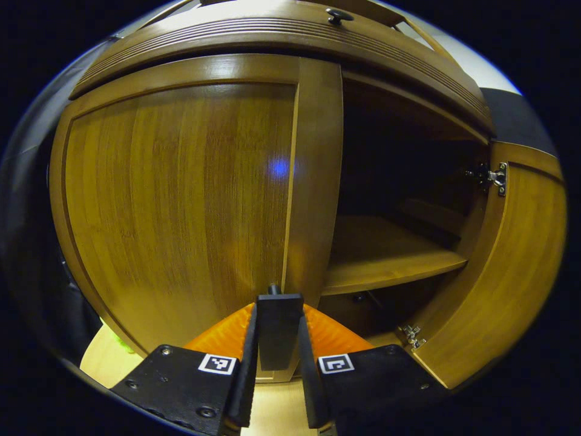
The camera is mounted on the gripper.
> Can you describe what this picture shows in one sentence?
A black and orange gripper is in front of a wooden cabinet whose right door stands open, showing a shelf inside, while the left door is closed.
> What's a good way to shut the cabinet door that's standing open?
Push it gently on its hinges.
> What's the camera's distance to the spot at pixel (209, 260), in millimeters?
139
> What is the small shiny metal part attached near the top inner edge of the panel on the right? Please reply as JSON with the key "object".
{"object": "hinge"}
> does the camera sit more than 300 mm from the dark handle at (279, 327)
no
